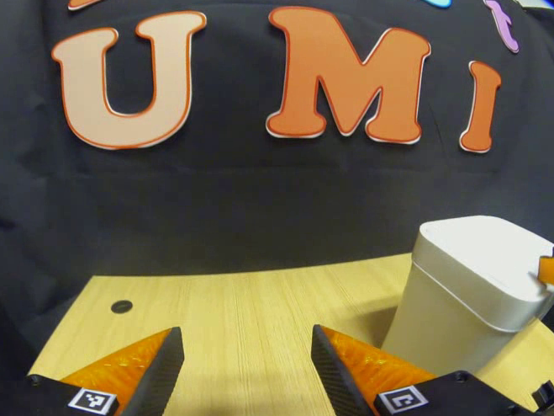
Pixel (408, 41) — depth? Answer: 0.435 metres
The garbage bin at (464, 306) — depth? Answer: 0.222 metres
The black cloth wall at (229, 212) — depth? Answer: 0.552 metres
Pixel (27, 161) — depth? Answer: 0.359 metres
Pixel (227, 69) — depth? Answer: 0.412 metres
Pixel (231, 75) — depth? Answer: 0.419 metres
